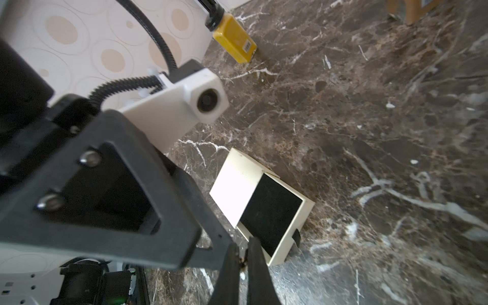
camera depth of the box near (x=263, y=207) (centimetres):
21
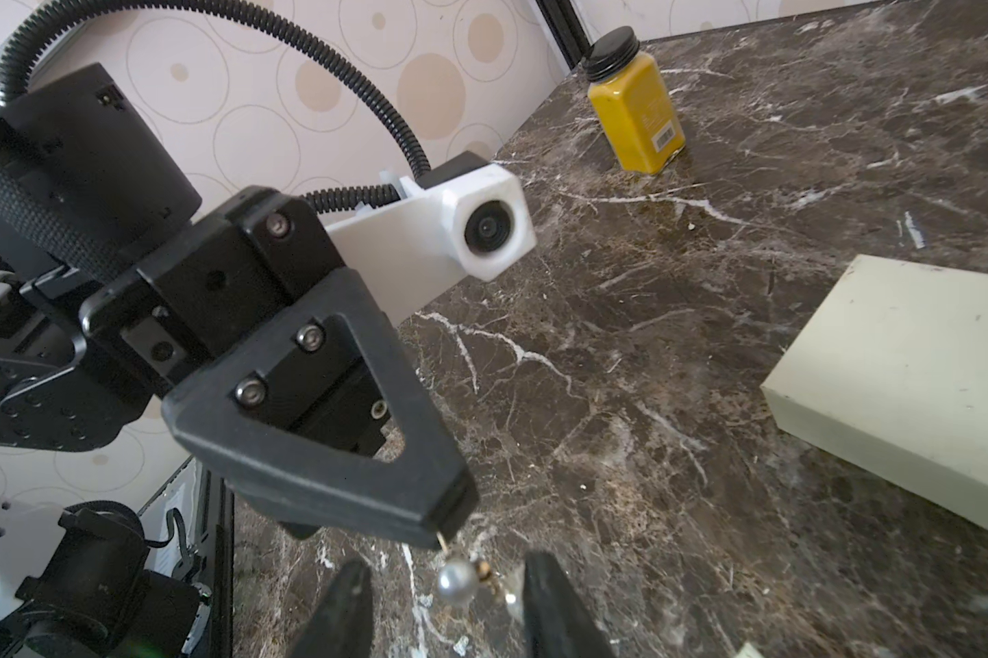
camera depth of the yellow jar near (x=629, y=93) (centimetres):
36
